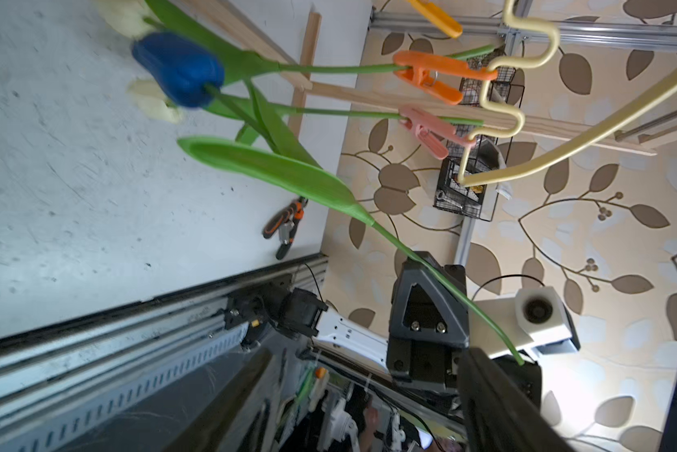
Prompt: Along the hand's own axes, what displacement gets it to the orange clip at (x=421, y=62)?
Response: Right: 1.4 inches, up: 3.4 inches, forward: 5.9 inches

Prompt: Would the gripper still be short of the stem at (x=465, y=300) after advancing 3 inches in the direction it points? Yes or no?
Response: Yes

Prompt: Should you shift left or right to be lined up with the stem at (x=465, y=300)?
Response: Right

